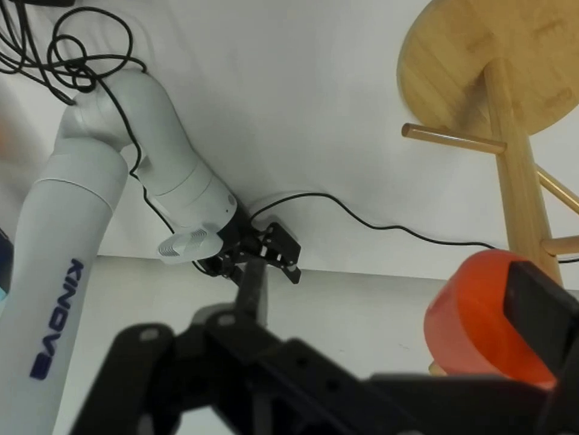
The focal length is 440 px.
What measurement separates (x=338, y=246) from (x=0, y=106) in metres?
0.477

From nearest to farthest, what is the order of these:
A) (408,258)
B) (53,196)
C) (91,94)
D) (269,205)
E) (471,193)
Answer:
(53,196) < (91,94) < (471,193) < (269,205) < (408,258)

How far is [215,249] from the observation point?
1.710ft

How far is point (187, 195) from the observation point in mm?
524

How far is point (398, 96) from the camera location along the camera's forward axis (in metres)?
0.443

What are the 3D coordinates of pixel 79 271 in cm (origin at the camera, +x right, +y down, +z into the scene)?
(-17.2, 4.4, 36.8)

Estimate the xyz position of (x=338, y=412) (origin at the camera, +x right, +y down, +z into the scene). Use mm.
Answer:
(9, 34, 77)

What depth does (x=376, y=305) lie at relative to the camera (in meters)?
0.650

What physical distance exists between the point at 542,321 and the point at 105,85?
431 mm

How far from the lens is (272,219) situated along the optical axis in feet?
2.023

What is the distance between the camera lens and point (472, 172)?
19.44 inches

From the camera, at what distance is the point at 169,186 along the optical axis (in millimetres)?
514

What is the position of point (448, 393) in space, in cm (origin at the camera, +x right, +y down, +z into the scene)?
(3.3, 3.6, 9.1)

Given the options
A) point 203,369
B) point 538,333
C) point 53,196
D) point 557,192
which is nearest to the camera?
point 203,369

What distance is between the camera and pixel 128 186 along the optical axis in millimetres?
636

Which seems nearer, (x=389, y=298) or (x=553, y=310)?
(x=553, y=310)

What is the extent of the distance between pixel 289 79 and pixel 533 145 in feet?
0.855

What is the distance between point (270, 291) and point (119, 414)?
61.3cm

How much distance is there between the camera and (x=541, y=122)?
0.418 meters

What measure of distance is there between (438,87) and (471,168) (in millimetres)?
118

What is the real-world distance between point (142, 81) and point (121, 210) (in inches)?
10.69

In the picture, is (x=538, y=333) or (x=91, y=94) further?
(x=91, y=94)

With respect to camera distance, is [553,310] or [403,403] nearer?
[403,403]
